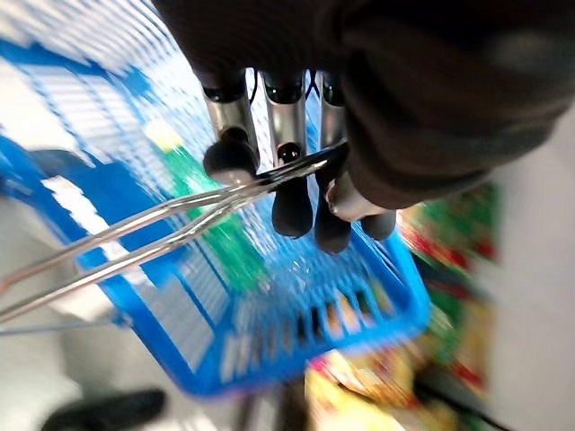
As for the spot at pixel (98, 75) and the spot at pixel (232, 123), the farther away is the spot at pixel (98, 75).
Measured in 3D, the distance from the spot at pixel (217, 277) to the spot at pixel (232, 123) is 0.293 m.
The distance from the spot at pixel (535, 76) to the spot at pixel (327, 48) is 0.039 m.
